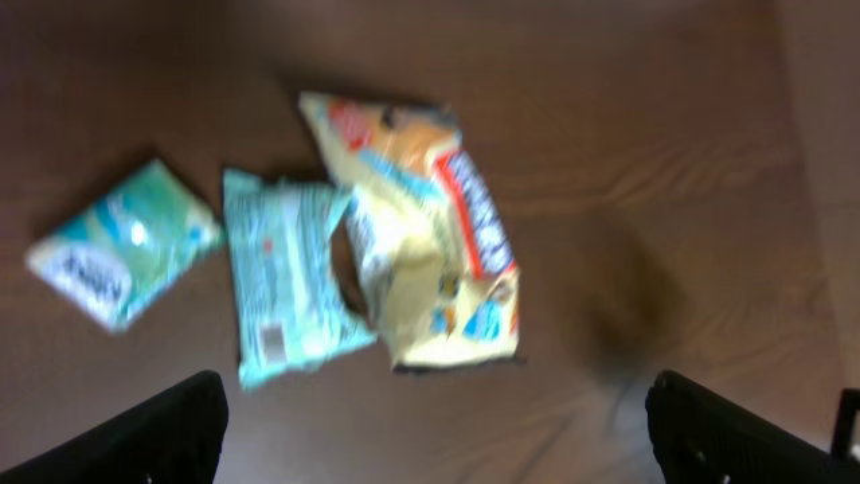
Q: A tight bounding box around the yellowish wrapper must grow to also include the teal packet at (117, 254). Which side edge has to be pushed outward, the left or right one?
A: left
Q: Someone faces the lens and wants the teal packet at (117, 254). Starting from the yellowish wrapper, which way should they reach, their left or right?
A: right
